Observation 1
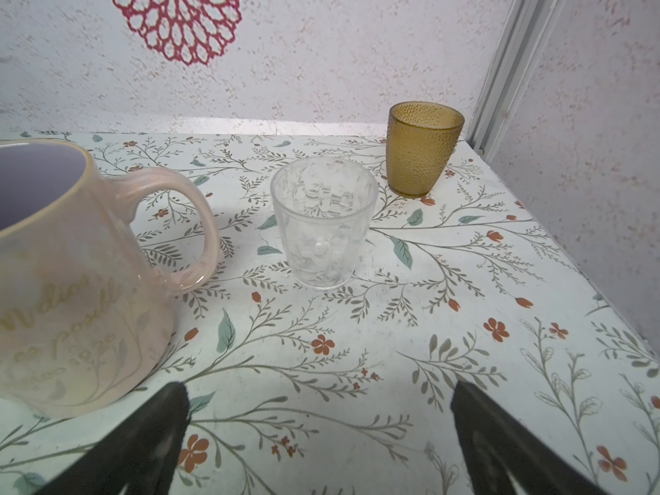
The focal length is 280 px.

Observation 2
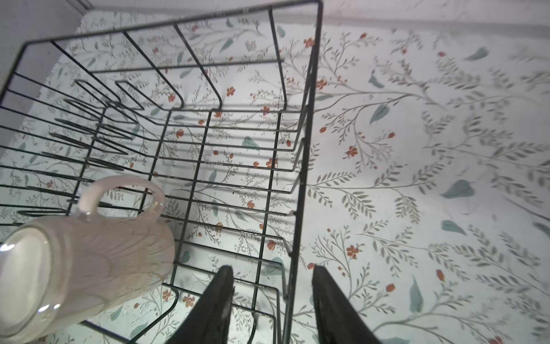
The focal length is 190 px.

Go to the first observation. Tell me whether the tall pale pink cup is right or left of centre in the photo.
left
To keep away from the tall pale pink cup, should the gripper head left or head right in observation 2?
right
